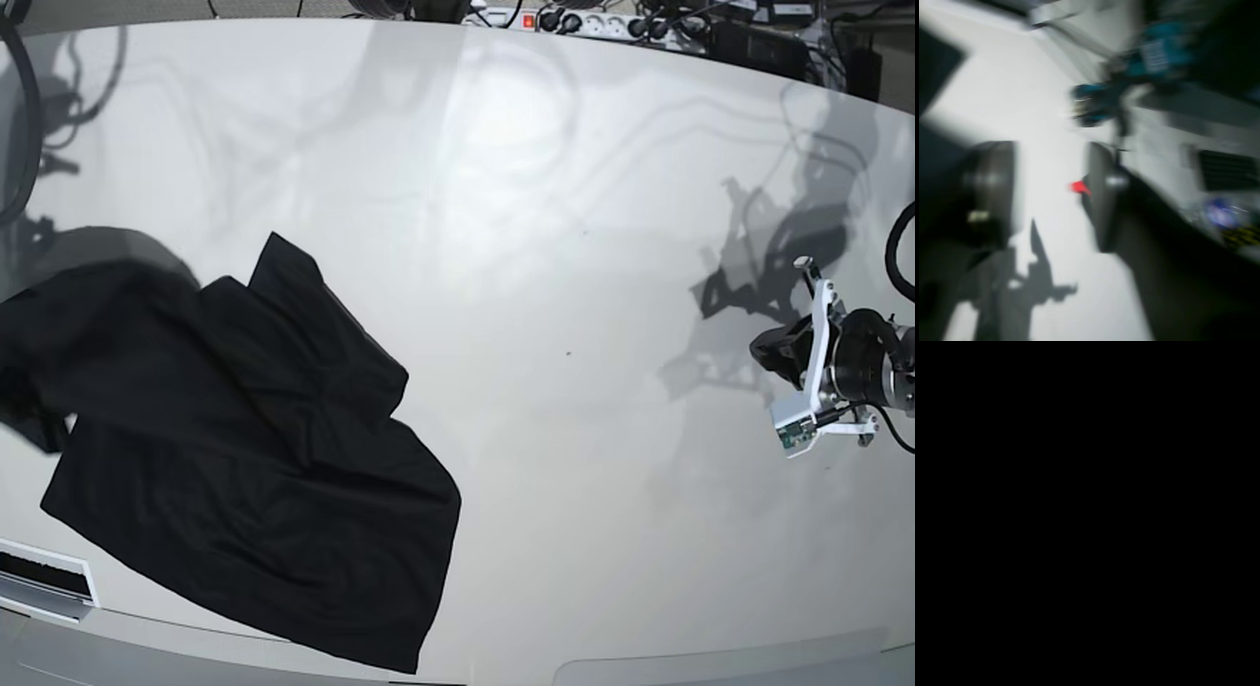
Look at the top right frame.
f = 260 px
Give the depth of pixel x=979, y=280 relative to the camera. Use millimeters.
It's about 318 millimeters away.
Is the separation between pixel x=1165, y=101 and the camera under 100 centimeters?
Yes.
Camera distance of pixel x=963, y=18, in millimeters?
Around 441 millimeters.
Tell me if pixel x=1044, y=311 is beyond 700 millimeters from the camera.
No.
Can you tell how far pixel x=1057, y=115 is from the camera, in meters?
It's 0.508 meters away.
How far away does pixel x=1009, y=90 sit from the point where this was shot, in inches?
Roughly 17.9 inches from the viewpoint.
